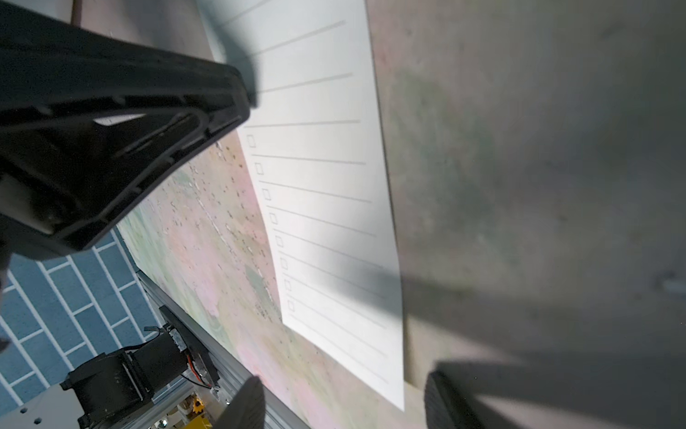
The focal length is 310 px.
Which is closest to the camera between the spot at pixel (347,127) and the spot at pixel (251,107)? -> The spot at pixel (347,127) is closer.
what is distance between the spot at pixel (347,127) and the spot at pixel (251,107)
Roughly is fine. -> ~42 millimeters
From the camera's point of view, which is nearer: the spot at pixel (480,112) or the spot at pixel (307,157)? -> The spot at pixel (480,112) is nearer the lens.
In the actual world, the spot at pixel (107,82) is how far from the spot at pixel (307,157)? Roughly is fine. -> Looks like 54 millimeters.
